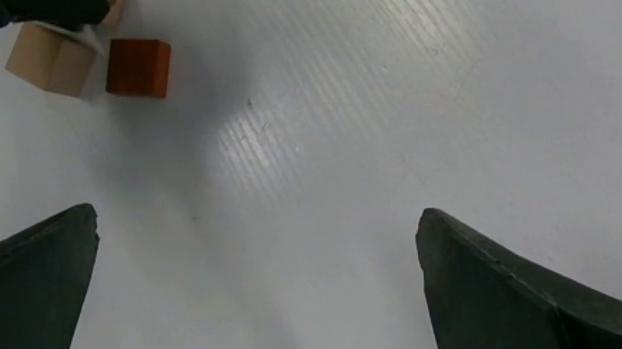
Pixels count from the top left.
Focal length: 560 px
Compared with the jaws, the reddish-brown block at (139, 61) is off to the left.
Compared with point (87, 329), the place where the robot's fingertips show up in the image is higher.
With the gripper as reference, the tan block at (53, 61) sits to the left.
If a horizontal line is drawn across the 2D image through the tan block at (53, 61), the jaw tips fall below it.
